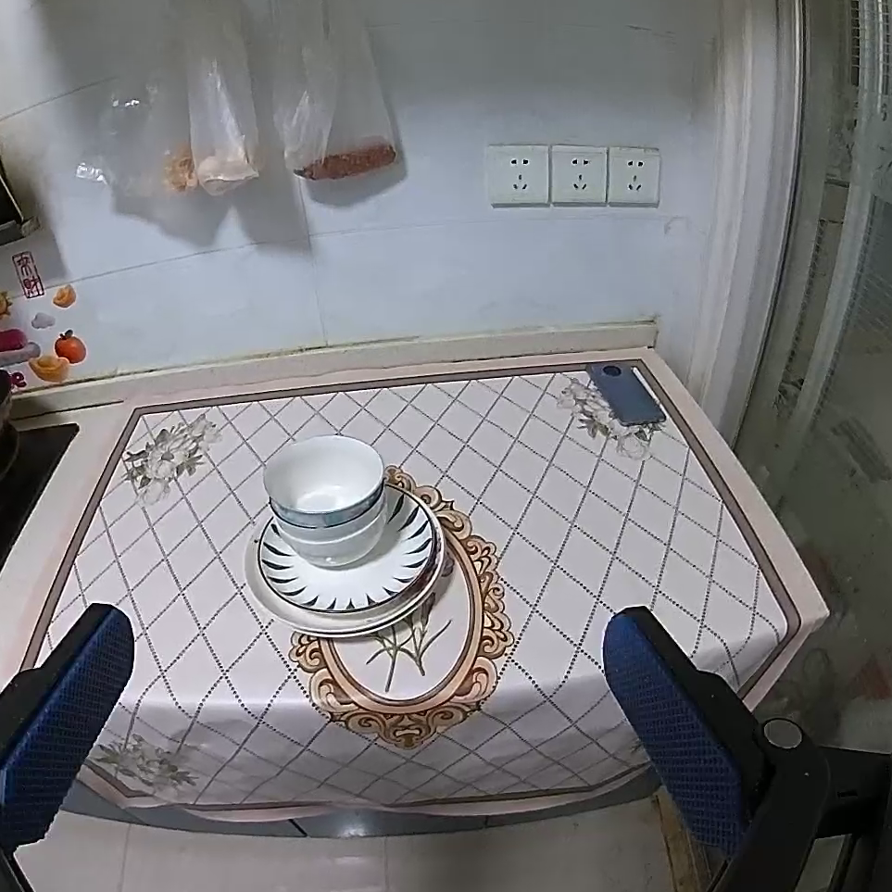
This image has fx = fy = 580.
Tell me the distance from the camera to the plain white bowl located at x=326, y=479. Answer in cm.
58.4
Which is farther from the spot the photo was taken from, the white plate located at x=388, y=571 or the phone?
phone
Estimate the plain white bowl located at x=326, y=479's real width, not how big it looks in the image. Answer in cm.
11.4
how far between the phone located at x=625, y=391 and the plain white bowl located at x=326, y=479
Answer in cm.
49.0
